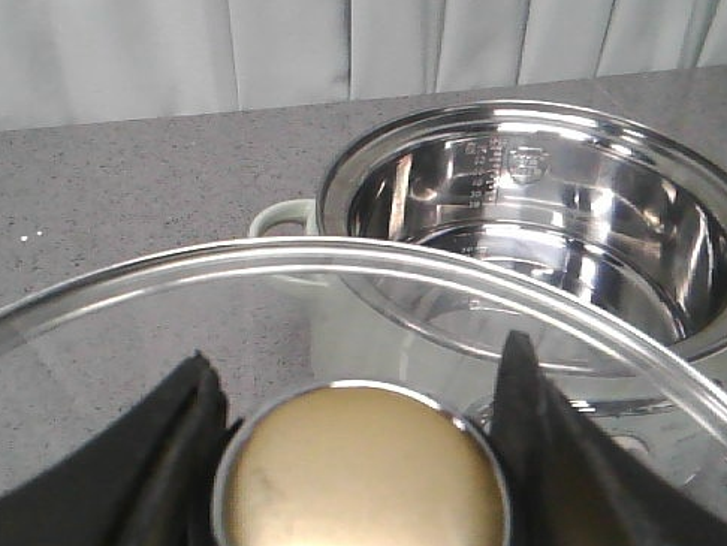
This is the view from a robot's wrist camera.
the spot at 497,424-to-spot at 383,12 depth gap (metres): 0.583
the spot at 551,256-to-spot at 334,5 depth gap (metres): 0.202
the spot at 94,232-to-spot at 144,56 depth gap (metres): 0.104
